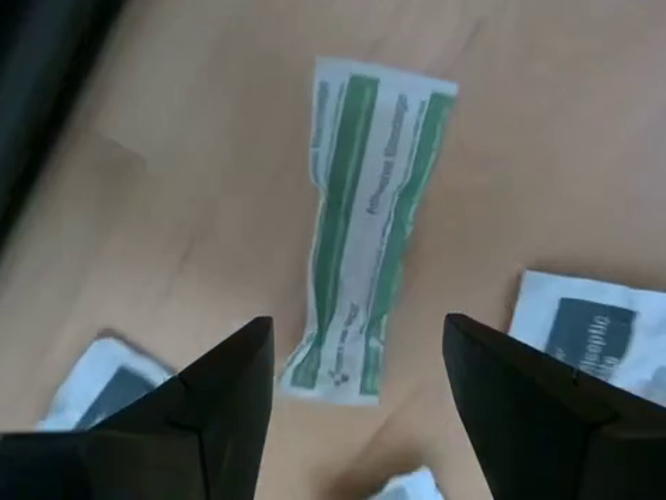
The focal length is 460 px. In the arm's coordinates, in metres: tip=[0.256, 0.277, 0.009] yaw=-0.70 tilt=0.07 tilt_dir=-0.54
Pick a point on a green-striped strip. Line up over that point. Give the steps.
Green-striped strip: at (369, 224)
Spot straight below the gripper: (349, 311)
Error right in the image ≈ 0.003 m
Error up in the image ≈ 0.024 m
Image right, in the arm's axes = (cos(yaw), sin(yaw)) = (cos(-0.70), sin(-0.70)) = (0.765, -0.644)
Image up, in the arm's axes = (-sin(yaw), cos(yaw)) = (0.644, 0.765)
Move = error right × image right + error up × image up = 0.003 × (0.765, -0.644) + 0.024 × (0.644, 0.765) = (0.018, 0.016) m
New position = tip + move = (0.256, 0.277) + (0.018, 0.016) = (0.274, 0.293) m
Length of the move = √(0.018² + 0.016²) = 0.024 m
Lined up before the move (within 0.02 m)? 0.024 ≥ 0.02, so no
